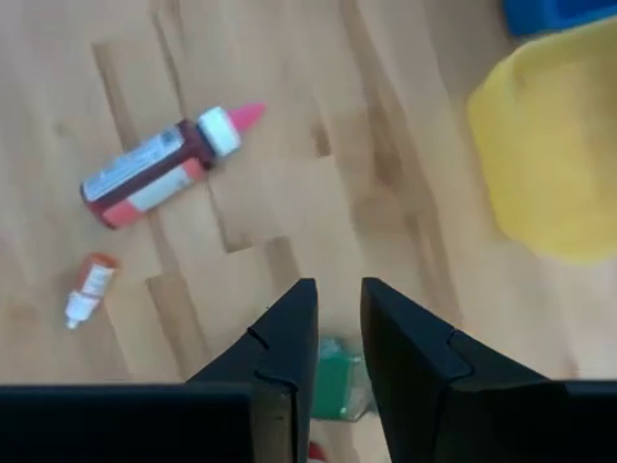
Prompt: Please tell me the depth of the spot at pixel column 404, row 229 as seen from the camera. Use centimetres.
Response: Roughly 28.7 cm

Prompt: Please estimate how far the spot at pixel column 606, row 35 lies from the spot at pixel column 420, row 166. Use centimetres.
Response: Roughly 13.5 cm

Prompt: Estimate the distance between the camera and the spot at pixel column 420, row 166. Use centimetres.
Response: Roughly 28.6 cm

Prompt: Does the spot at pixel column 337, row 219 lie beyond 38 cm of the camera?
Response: No

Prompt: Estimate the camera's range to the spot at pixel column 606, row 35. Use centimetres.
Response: Roughly 25.6 cm

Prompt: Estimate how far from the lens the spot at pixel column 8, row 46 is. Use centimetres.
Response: Roughly 26.0 cm

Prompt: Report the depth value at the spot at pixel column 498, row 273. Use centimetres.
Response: Roughly 29.4 cm

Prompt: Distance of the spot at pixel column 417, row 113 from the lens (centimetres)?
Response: Roughly 28.4 cm

